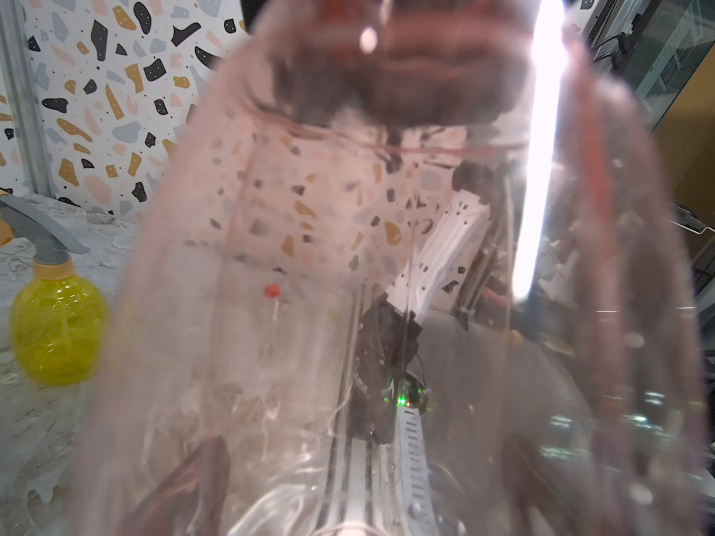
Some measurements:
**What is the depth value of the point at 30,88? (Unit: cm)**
62.1 centimeters

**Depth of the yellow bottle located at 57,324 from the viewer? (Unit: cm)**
33.4 centimeters

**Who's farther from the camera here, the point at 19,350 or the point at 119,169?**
the point at 119,169

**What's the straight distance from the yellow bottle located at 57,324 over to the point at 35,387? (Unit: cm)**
8.4 centimeters

